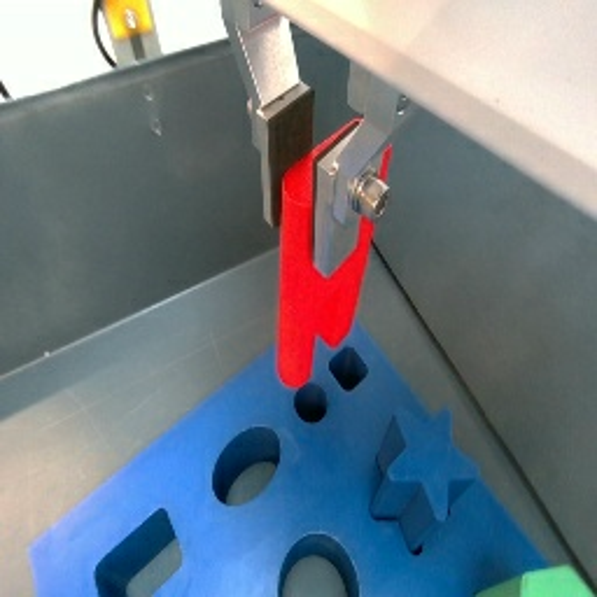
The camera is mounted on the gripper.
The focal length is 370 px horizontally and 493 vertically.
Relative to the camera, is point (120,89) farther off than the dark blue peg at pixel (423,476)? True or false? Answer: true
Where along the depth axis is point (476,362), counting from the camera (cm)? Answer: 29.3
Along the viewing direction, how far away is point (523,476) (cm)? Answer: 26.5
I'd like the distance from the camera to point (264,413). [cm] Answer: 24.0
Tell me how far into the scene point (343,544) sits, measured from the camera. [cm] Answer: 20.3
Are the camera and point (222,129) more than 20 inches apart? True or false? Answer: false
